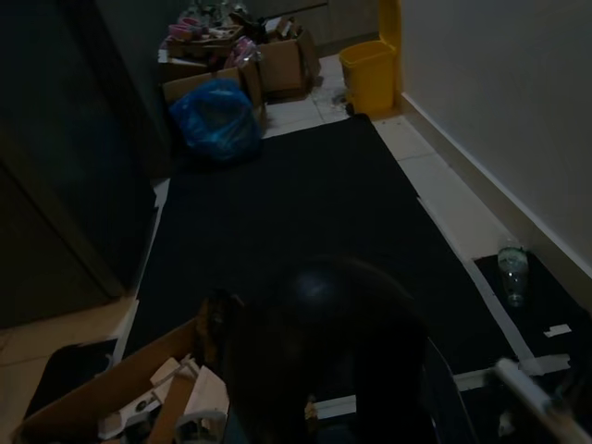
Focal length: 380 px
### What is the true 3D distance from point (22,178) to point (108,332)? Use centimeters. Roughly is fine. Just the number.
44

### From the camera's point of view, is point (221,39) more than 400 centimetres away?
No

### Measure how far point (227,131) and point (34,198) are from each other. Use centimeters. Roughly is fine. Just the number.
78

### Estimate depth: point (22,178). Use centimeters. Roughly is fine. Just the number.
82

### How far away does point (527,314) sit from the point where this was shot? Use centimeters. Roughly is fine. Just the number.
81

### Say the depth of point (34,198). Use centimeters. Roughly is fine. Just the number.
85

